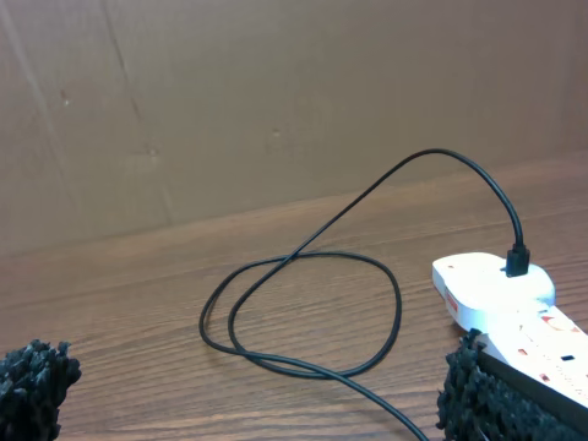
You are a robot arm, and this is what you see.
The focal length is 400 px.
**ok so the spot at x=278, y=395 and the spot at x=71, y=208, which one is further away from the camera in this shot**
The spot at x=71, y=208.

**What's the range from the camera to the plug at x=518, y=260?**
30.3 cm.

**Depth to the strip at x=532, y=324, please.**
30.2 cm.

